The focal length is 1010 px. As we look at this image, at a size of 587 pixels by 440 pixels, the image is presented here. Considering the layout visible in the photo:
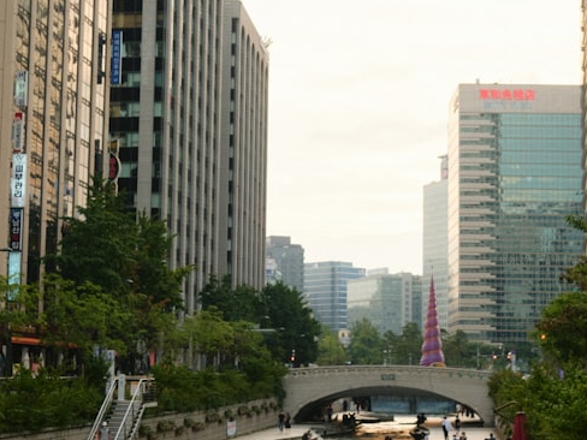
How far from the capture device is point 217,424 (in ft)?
223

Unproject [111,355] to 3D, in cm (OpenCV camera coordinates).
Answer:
(-1063, 792, 5906)

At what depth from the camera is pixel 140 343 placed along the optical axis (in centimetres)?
6870

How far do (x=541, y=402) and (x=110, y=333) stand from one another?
37.6 metres

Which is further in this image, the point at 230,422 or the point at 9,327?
the point at 230,422

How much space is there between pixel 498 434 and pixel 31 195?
121ft

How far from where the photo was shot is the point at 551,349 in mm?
52275

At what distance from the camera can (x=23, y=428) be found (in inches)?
1565

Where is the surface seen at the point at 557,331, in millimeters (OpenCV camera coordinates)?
(12551, 5293, 47412)

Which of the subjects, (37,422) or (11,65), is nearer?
(37,422)

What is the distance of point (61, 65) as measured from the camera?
250 feet

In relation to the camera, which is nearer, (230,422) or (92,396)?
(92,396)

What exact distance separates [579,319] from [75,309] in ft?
82.0

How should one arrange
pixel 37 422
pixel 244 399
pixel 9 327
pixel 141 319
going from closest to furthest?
1. pixel 37 422
2. pixel 9 327
3. pixel 141 319
4. pixel 244 399

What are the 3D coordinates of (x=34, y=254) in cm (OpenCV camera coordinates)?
(-1723, 231, 6768)

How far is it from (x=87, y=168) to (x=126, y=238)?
17972mm

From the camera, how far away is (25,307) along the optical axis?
2013 inches

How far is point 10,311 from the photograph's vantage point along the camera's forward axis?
4822 cm

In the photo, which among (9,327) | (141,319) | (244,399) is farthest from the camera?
(244,399)

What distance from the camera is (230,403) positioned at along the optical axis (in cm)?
7224

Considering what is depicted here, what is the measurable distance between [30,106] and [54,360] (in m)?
17.9

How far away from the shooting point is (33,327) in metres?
58.8

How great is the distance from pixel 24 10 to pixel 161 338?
80.6 ft
